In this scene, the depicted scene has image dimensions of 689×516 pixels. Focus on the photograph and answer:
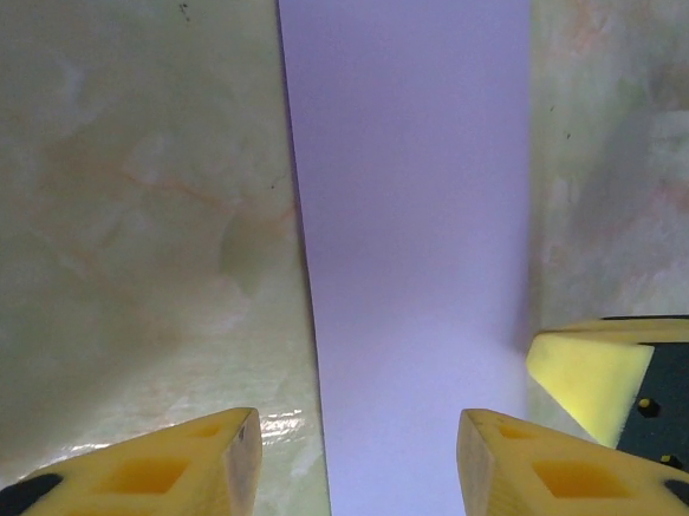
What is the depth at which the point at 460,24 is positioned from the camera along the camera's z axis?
14.8 centimetres

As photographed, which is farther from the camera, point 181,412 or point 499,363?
point 499,363

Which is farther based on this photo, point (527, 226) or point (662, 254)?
point (662, 254)

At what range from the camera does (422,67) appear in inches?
5.56

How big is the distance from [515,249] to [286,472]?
0.118 m

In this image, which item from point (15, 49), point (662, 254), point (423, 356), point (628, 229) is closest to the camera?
point (15, 49)

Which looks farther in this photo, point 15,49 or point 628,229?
point 628,229

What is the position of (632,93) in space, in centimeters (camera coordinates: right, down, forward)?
(13.9, -7.9, 21.9)

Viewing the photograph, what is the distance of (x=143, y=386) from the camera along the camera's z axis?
108 millimetres

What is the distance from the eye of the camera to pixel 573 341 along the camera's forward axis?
0.154 meters

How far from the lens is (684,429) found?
134 millimetres

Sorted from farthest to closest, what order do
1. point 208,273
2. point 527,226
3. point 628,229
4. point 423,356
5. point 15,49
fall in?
point 628,229 > point 527,226 > point 423,356 > point 208,273 > point 15,49

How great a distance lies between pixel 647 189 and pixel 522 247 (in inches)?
4.41

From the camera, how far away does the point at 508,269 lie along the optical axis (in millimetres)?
182

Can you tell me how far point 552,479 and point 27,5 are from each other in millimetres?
122

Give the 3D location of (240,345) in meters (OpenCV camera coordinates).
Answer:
(-0.027, 0.023, 0.120)

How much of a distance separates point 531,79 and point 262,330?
136 millimetres

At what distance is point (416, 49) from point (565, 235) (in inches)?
4.44

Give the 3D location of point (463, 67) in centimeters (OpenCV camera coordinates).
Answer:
(3.9, -6.3, 15.2)

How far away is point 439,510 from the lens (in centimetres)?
17.9

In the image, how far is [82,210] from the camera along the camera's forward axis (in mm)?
95

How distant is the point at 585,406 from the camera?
14.7 centimetres

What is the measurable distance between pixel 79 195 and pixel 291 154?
5.0 centimetres
